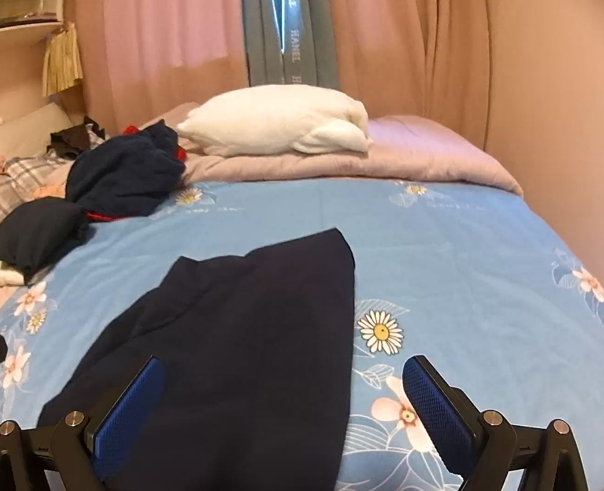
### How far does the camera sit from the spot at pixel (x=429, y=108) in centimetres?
129.0 centimeters

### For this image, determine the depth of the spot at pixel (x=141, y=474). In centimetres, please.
14.8 centimeters

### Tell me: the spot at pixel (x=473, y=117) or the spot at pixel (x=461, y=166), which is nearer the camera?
the spot at pixel (x=461, y=166)

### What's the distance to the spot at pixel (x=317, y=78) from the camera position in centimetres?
124.5 centimeters

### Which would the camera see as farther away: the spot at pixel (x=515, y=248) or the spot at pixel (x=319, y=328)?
the spot at pixel (x=515, y=248)

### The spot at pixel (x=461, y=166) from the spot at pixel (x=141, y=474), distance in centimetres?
93.0 centimeters

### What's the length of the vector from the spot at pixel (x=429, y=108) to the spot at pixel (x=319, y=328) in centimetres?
145.5 centimeters

